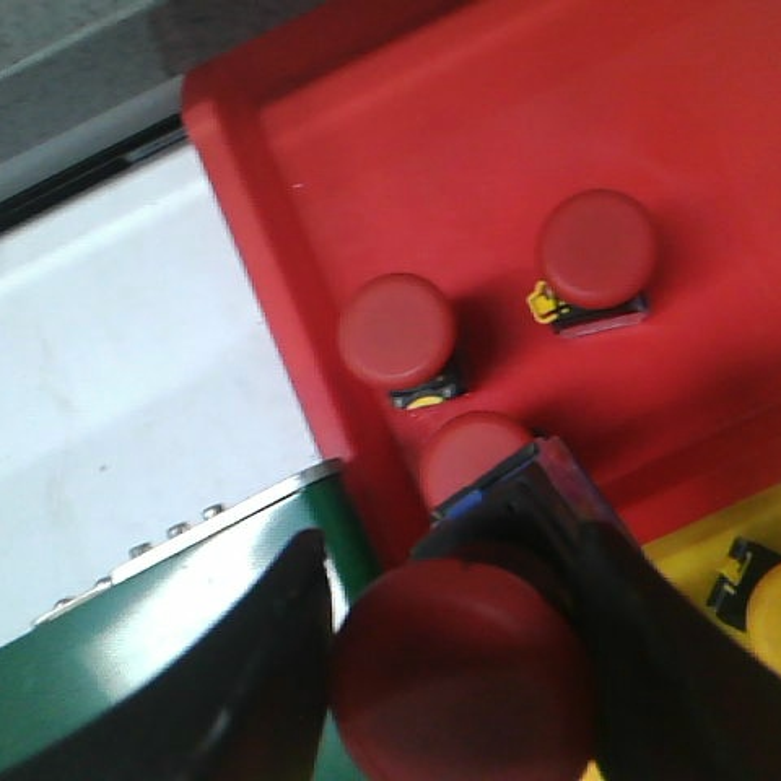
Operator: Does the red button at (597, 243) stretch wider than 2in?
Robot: nope
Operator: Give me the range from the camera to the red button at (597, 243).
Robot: The camera is 25.4cm from the red button at (597, 243).
